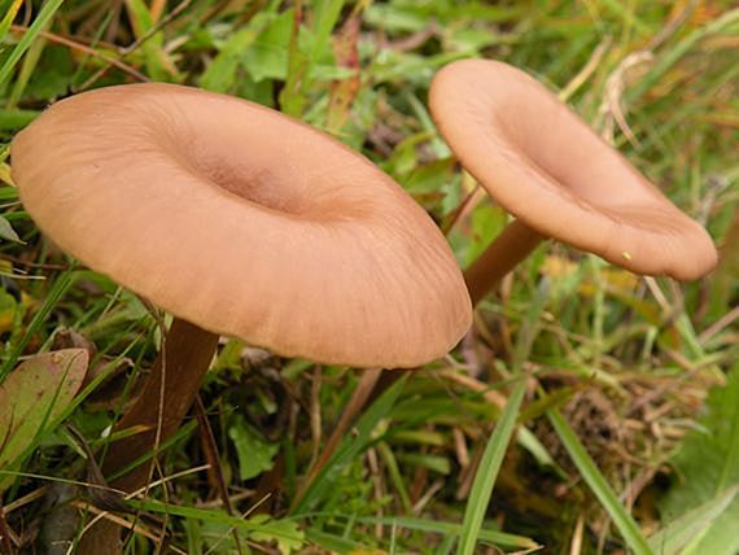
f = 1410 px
Camera-to-pixel 534,145 range?
A) 8 inches B) 4 inches
=> A
Order the small brown mushroom seen at 237,236 and pixel 327,171 by distance to the camera: which is closest?
A) pixel 327,171 B) the small brown mushroom seen at 237,236
=> B
How far is the small brown mushroom seen at 237,236 from pixel 327,171?
A) 1 inch B) 2 inches
=> A
Can you tell how far pixel 134,205 is from the camera?
A) 6 inches B) 3 inches
=> A
Range to pixel 243,179?
A) 7 inches B) 34 inches C) 12 inches D) 20 inches
=> A
